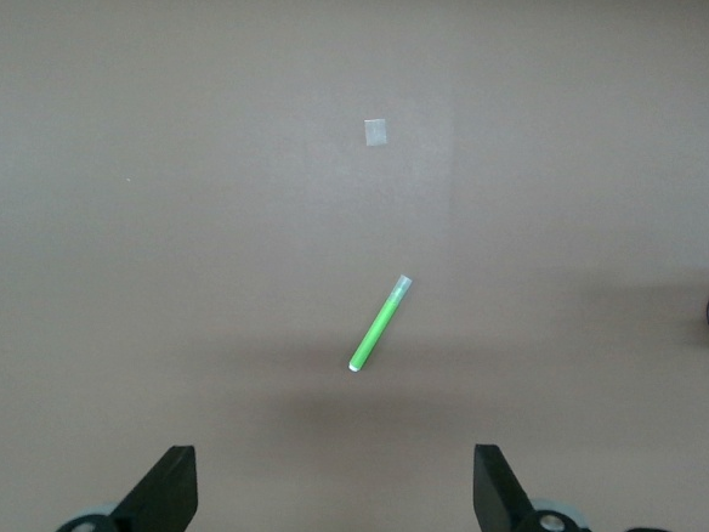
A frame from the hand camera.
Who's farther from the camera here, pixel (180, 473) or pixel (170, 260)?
pixel (170, 260)
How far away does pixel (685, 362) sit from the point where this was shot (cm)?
56.5 centimeters
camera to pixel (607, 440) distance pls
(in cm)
57.6 centimeters
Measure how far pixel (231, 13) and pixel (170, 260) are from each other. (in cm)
29.9 centimeters
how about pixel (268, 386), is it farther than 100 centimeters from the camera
no
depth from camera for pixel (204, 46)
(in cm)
55.7 centimeters
